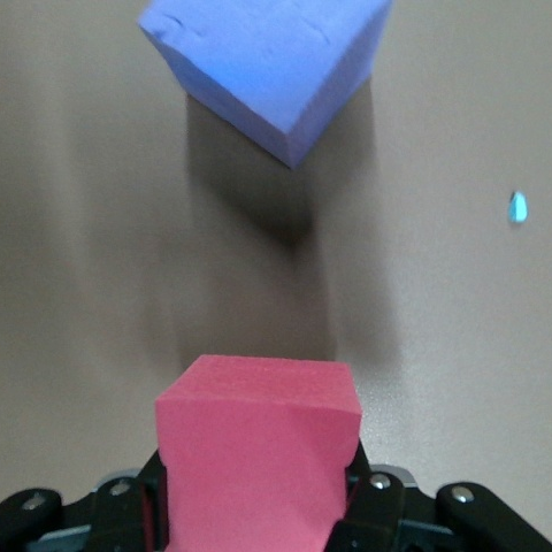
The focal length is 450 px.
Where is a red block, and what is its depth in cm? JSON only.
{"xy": [259, 434], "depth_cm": 11.8}
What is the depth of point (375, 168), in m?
0.199
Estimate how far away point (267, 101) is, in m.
0.141
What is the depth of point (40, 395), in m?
0.205
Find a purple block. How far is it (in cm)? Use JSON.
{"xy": [274, 66], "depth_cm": 14.1}
